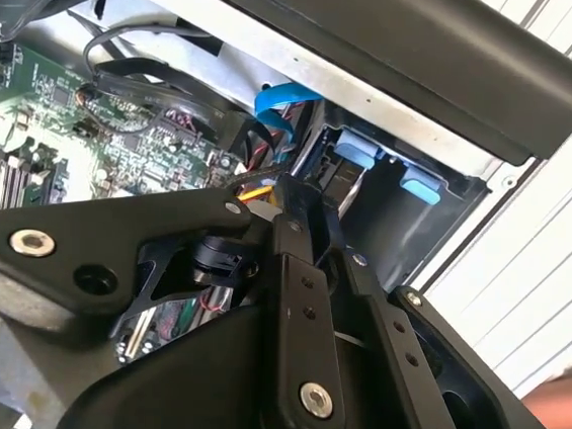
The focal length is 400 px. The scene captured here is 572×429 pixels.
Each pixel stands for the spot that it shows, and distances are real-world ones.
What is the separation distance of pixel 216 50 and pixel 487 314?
1.140ft

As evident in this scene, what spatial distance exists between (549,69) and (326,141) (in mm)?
81

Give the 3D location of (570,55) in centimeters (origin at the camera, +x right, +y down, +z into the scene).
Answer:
(19.7, -11.0, 27.4)

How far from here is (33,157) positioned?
0.325 metres

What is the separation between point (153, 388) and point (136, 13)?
193 mm

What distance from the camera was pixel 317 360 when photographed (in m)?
0.073

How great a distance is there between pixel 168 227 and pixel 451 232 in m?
0.121

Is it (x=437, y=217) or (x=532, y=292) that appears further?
(x=532, y=292)

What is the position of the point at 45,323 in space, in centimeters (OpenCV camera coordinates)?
(-3.9, 1.8, 6.4)

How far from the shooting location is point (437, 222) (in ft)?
0.602

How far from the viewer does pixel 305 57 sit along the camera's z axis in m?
0.133

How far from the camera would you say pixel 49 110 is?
1.020 feet

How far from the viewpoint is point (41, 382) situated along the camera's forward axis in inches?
2.37

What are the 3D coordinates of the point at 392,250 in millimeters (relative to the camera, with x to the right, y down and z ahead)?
(58, 20, 217)

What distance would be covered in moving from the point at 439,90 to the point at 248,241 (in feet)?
0.268

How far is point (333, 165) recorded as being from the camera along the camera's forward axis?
0.553ft

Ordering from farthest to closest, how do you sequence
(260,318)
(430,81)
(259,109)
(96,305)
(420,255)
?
(420,255), (259,109), (430,81), (260,318), (96,305)

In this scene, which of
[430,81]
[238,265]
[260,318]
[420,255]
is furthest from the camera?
[420,255]

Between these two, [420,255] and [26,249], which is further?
[420,255]

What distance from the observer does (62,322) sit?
64 mm

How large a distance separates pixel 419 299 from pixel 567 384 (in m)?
0.643

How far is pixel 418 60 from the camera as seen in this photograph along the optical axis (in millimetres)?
130

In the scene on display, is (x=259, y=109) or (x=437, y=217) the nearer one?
(x=259, y=109)
